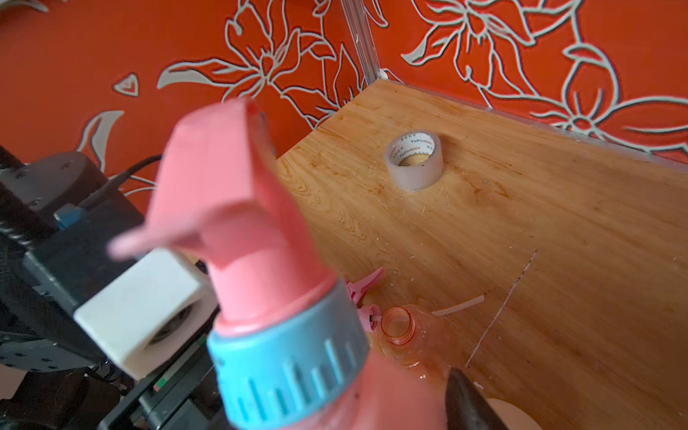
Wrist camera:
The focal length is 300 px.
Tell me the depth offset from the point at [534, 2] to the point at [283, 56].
Just about 27 cm.
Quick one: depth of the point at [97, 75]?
About 53 cm.
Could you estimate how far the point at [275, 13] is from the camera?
Close to 63 cm.
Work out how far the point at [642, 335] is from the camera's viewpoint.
It's roughly 28 cm from the lens.
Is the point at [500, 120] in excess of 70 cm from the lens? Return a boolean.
false
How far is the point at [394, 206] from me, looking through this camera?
It's roughly 49 cm from the lens.
